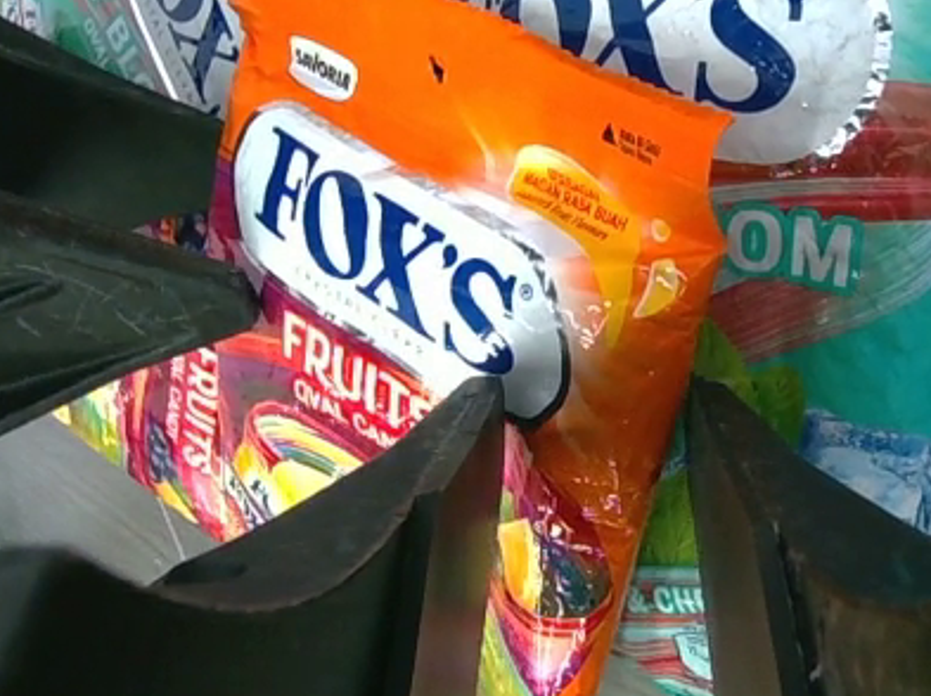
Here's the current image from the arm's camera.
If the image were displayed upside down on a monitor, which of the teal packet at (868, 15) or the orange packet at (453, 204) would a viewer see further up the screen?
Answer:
The orange packet
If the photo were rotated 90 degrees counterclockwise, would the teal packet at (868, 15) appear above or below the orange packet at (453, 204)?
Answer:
Above
